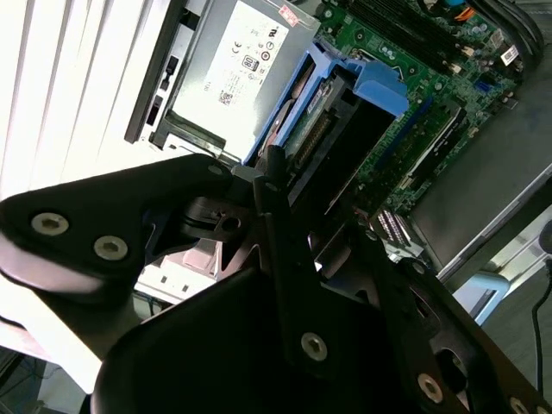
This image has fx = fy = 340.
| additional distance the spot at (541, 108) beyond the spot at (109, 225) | 28.2 centimeters |
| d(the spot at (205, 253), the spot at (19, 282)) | 31.6 centimeters |
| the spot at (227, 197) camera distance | 11.3 centimeters |
